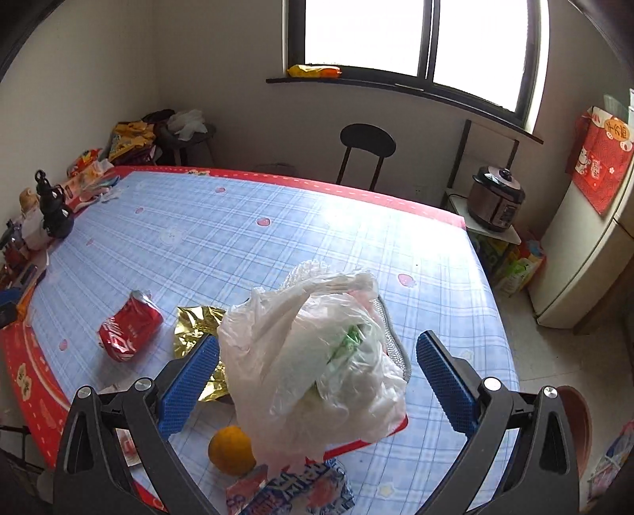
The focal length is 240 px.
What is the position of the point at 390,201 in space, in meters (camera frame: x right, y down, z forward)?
(0.164, -0.136, 0.501)

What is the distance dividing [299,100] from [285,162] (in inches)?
15.15

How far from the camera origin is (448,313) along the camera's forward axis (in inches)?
12.06

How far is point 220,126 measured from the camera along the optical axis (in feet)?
3.883

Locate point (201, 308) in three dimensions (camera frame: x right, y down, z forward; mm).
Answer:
(-152, 59, 295)

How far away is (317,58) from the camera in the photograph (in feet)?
3.138

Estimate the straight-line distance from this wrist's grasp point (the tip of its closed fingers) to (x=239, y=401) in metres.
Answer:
0.074

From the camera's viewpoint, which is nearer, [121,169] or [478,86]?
[121,169]

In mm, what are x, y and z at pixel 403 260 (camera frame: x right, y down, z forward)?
(144, -6, 379)

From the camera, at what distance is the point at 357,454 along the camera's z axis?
0.622 ft

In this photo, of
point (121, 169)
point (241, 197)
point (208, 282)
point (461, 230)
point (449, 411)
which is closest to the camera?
point (449, 411)

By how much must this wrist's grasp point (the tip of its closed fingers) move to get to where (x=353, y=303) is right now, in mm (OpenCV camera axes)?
(23, -12, 21)

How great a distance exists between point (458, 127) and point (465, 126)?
0.042 meters

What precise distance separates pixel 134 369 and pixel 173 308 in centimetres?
11.0

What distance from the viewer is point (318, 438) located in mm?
133

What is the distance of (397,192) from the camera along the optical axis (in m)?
1.343

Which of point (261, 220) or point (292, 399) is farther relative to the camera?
point (261, 220)

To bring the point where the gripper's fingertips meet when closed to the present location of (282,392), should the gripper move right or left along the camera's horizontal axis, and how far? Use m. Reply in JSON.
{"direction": "left", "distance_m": 0.020}

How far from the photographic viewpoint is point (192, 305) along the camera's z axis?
1.027ft

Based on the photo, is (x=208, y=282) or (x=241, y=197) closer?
(x=208, y=282)

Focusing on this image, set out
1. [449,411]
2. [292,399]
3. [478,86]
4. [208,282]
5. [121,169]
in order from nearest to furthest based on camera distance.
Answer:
[449,411]
[292,399]
[208,282]
[121,169]
[478,86]

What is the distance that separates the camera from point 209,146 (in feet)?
4.059

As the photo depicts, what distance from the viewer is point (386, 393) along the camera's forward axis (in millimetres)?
144

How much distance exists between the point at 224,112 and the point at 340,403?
1.466 metres

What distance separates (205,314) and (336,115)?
1.161 meters

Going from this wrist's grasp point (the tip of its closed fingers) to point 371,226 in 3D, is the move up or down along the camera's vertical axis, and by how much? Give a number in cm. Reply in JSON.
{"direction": "up", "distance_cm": 10.4}

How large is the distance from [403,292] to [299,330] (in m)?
0.243
